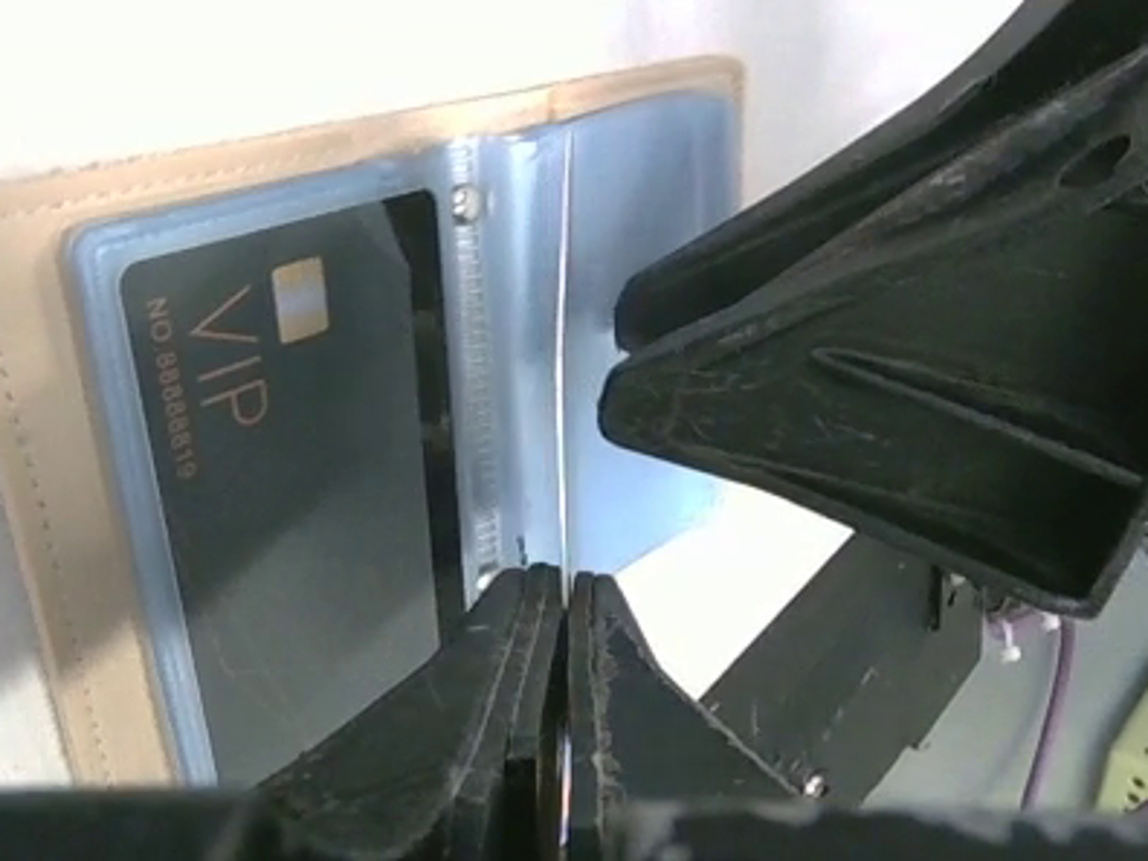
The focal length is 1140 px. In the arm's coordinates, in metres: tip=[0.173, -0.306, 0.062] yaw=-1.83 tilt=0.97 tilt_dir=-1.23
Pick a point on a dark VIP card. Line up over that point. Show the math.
Dark VIP card: at (288, 346)
Spot straight below the gripper: (352, 487)
Offset right in the image ≈ -0.009 m
Offset up in the image ≈ 0.025 m
Image right, in the arm's axes = (cos(yaw), sin(yaw)) = (cos(-1.83), sin(-1.83)) = (-0.256, -0.967)
Image up, in the arm's axes = (-sin(yaw), cos(yaw)) = (0.967, -0.256)
Move = offset right × image right + offset up × image up = -0.009 × (-0.256, -0.967) + 0.025 × (0.967, -0.256) = (0.026, 0.002) m
Goal = tip + move = (0.173, -0.306) + (0.026, 0.002) = (0.199, -0.304) m
Length of the move = √(0.026² + 0.002²) = 0.026 m
Lined up already (within 0.02 m)? 0.026 ≥ 0.02, so no
